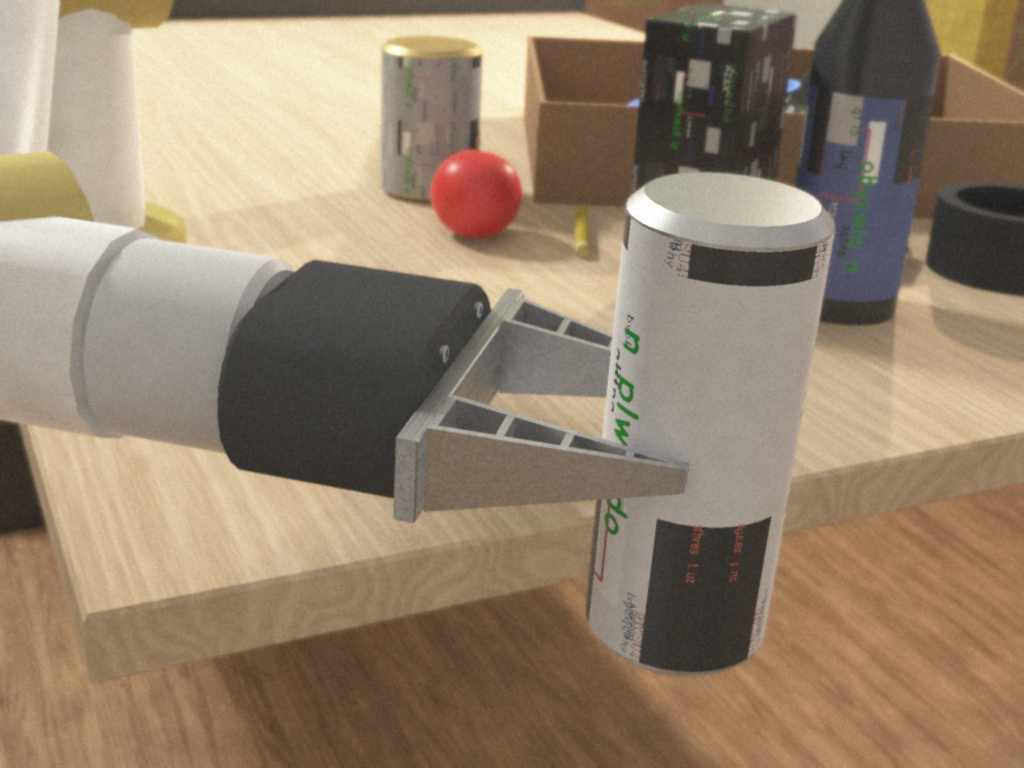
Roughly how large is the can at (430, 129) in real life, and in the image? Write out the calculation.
Real size ≈ 12.0 cm
Edge pixels: (429, 203), (432, 36)
Size in the image = sqrt((432 - 429)^2 + (203 - 36)^2) = 167 px
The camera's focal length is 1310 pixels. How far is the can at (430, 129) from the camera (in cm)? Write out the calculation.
Distance from the camera = focal length * real size / size in the image = 1310 * 12.0 / 167 = 94.1 cm
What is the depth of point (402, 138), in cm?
94.3
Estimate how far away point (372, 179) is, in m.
1.016
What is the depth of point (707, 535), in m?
0.347
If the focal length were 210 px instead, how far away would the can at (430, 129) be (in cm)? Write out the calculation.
Distance from the camera = focal length * real size / size in the image = 210 * 12.0 / 167 = 15.1 cm
